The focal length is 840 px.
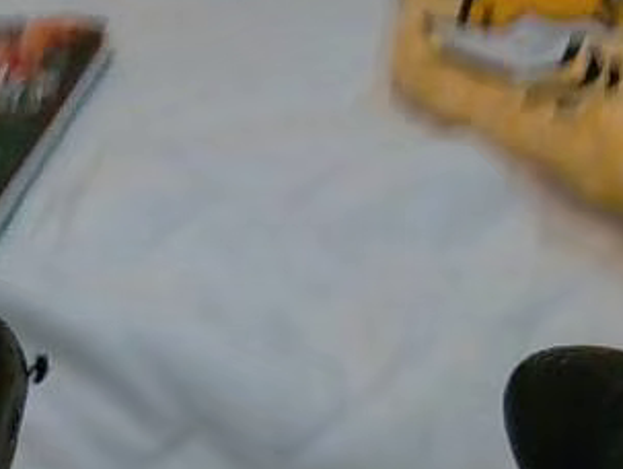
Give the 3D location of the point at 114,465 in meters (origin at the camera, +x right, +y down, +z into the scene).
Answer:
(-0.072, 0.084, 0.293)

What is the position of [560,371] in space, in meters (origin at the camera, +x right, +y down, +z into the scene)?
(0.027, 0.015, 0.096)

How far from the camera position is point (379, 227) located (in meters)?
0.37

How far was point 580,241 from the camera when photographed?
362 millimetres

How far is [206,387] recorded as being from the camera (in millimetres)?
312

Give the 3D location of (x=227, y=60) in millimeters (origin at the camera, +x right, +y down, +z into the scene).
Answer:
(-49, -98, 483)

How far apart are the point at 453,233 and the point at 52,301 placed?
172 millimetres

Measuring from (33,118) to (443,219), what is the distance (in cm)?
21.4

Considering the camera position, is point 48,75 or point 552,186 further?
point 48,75

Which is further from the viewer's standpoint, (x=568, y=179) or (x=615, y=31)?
(x=615, y=31)

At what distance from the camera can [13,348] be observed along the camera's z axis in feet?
0.32

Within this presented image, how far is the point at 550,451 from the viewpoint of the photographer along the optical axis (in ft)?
0.32

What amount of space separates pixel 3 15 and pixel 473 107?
314 millimetres

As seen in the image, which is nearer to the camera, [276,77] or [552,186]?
[552,186]

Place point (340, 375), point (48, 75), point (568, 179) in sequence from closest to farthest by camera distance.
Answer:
1. point (340, 375)
2. point (568, 179)
3. point (48, 75)

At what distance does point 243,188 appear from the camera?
0.39 meters

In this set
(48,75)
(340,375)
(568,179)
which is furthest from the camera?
(48,75)

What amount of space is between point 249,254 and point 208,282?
0.077 feet

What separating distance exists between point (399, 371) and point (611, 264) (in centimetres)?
10.0

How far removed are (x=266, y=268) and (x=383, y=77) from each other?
0.16 meters

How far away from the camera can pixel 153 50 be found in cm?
49.5

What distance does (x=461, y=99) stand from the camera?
414 mm

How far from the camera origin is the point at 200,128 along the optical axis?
428 millimetres
